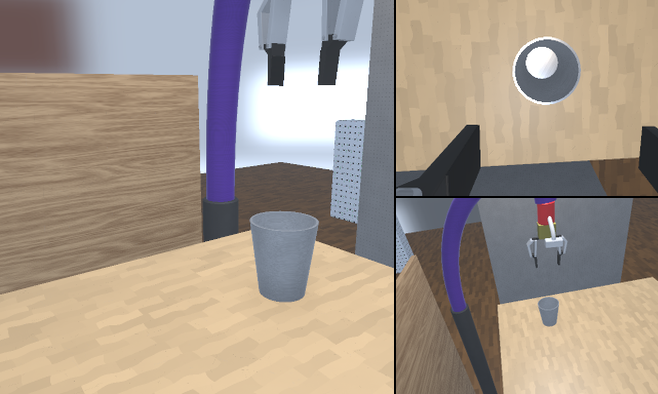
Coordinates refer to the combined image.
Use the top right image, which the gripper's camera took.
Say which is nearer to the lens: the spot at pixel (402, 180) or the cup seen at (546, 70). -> the cup seen at (546, 70)
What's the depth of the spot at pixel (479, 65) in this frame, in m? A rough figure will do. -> 0.37 m
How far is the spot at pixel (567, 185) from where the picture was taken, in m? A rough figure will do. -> 0.84 m
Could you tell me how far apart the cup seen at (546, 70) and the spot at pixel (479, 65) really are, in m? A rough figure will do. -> 0.12 m
